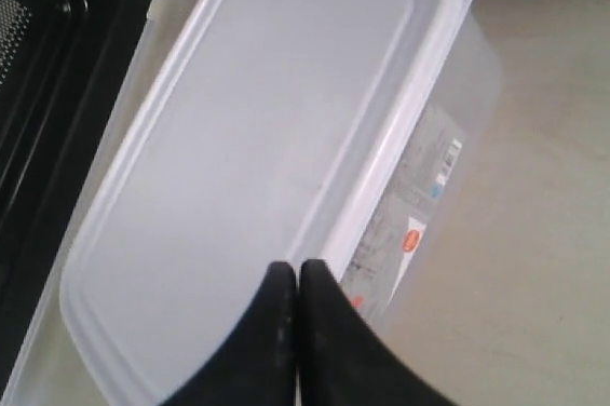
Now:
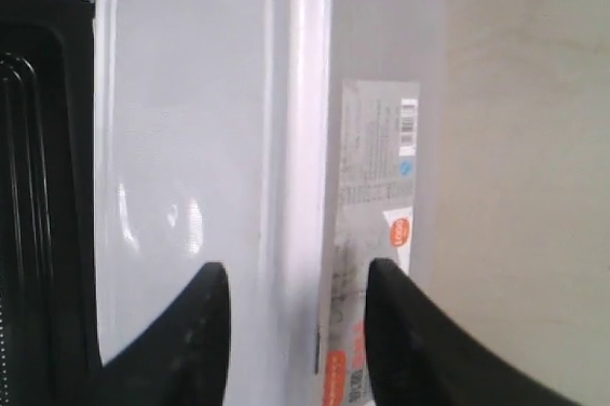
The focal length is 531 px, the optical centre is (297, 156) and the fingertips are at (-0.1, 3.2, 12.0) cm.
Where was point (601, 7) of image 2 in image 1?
out of view
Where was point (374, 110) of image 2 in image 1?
[437, 134]
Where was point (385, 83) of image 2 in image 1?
[450, 120]
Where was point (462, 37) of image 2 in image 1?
[500, 120]
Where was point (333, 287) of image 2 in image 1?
[355, 253]
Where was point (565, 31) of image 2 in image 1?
[583, 140]
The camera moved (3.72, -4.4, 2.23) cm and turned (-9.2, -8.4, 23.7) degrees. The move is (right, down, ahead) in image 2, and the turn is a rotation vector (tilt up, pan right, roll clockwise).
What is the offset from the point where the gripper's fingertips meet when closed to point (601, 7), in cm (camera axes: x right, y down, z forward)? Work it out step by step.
Same point in image 1: out of view, so can't triangulate
Depth by eye ~ 13.1 cm
Right of the camera = (x - centre x) * depth / focal length = (601 - 297) * 13.1 / 531 = 7.5 cm
Down from the camera = (y - centre y) * depth / focal length = (7 - 156) * 13.1 / 531 = -3.7 cm
From the fingertips = (right, down, depth) - fingertips = (7.5, -3.7, 13.1) - (-0.1, 3.2, 12.0) = (7.6, -6.9, 1.1) cm
Is that point where the fingertips would close? no
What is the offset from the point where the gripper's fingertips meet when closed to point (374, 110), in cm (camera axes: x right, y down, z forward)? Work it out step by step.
Same point in image 1: (437, 134)
Lens distortion: small
Without the rotation = (437, 134) rotated by (9.2, 8.4, -23.7) degrees = (487, -30)
Disparity in y = -30 - 110 = -140 px
Pixels from centre = -30 - 156 = -186 px
Depth = (focal length * move down - pixels from centre * move ahead) / disparity = (531 * (-4.4) - (-186) * 2.23) / (-140) = (-2336.4 - (-414.78)) / (-140) = -1921.62 / (-140) = 13.7 cm
Right of the camera = (x - centre x) * depth / focal length = (374 - 297) * 13.7 / 531 = 2.0 cm
Down from the camera = (y - centre y) * depth / focal length = (110 - 156) * 13.7 / 531 = -1.2 cm
From the fingertips = (right, down, depth) - fingertips = (2.0, -1.2, 13.7) - (-0.1, 3.2, 12.0) = (2.1, -4.4, 1.7) cm
Is that point where the fingertips would close? no
